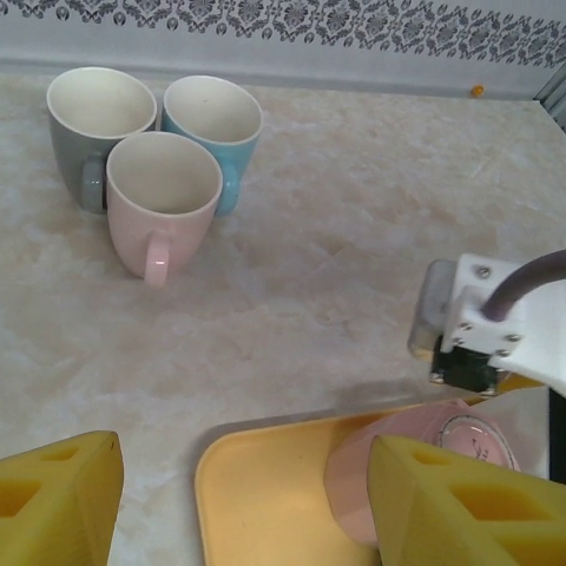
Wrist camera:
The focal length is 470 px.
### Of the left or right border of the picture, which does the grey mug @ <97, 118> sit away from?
Right.

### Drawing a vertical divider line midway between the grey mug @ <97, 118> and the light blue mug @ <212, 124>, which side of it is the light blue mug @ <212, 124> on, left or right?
Right.

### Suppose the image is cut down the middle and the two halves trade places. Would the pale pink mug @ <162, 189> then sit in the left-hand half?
No.

